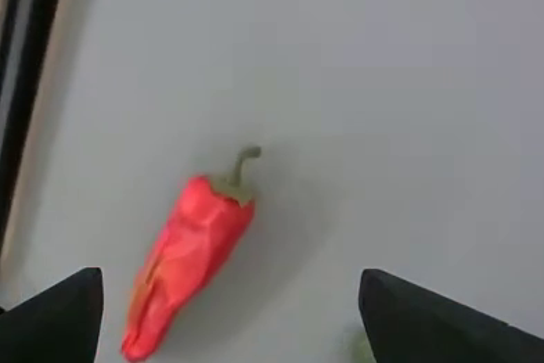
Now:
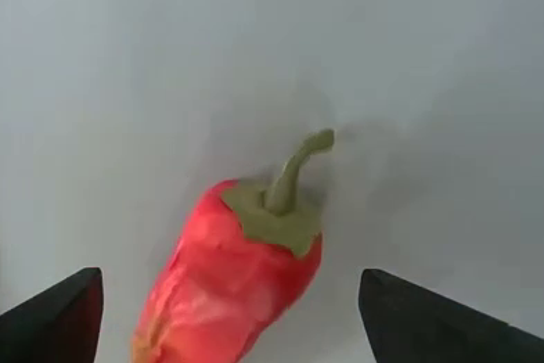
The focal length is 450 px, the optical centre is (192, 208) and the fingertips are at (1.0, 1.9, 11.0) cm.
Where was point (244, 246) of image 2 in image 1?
[212, 197]
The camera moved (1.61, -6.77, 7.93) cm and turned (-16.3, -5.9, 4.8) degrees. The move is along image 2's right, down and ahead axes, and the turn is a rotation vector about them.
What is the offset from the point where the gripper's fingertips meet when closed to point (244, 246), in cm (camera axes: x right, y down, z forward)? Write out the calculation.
Same point in image 1: (212, 197)
Lens distortion: small
With the camera's turn undone = (212, 197) rotated by (16.3, 5.9, -4.8) degrees = (255, 60)
Parallax in y = 60 - 246 = -186 px
Pixels from centre = 60 - 208 = -148 px
Depth = (focal length * move down - pixels from centre * move ahead) / parallax = (450 * (-6.77) - (-148) * 7.93) / (-186) = (-3046.5 - (-1173.64)) / (-186) = -1872.86 / (-186) = 10.1 cm
Right of the camera = (x - centre x) * depth / focal length = (244 - 192) * 10.1 / 450 = 1.2 cm
Down from the camera = (y - centre y) * depth / focal length = (246 - 208) * 10.1 / 450 = 0.9 cm
Offset = (right, down, depth) - fingertips = (1.2, 0.9, 10.1) - (1.0, 1.9, 11.0) = (0.2, -1.0, -0.9) cm
Is that point where the fingertips would close? maybe
